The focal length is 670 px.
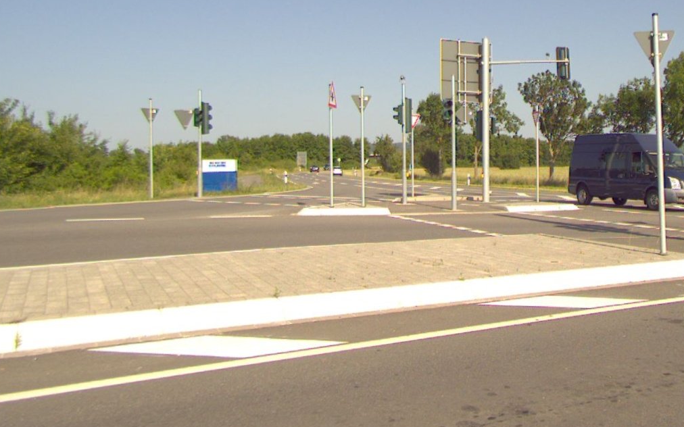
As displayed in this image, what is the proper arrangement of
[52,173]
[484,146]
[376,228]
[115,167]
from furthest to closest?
[115,167] > [52,173] > [484,146] > [376,228]

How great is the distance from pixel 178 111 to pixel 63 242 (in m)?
15.7

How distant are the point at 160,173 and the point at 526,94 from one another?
105 ft

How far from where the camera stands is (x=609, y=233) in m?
11.9

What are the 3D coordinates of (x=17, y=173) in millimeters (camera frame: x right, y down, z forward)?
(-17109, -2218, 38963)

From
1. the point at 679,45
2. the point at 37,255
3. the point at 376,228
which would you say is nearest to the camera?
the point at 37,255

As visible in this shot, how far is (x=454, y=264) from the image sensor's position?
790cm

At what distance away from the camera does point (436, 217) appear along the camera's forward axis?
1567 centimetres

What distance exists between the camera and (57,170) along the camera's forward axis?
37.2m

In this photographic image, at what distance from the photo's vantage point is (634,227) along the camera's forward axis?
13103 millimetres

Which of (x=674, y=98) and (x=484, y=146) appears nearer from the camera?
(x=484, y=146)

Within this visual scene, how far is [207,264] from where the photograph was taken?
8020 millimetres

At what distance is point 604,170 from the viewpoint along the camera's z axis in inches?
883

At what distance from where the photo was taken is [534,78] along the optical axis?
54.7 m

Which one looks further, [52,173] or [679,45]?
[679,45]

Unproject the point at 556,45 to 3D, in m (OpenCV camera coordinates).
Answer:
(8.92, -6.69, 26.33)

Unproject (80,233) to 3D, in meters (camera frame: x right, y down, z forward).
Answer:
(-4.29, 0.29, 12.04)

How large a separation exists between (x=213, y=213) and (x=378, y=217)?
12.3 feet

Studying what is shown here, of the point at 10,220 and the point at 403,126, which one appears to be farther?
the point at 403,126

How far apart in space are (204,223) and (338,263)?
6.74m

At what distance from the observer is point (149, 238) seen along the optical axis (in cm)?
1165

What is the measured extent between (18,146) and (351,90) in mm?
22915

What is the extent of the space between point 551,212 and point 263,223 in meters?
7.67
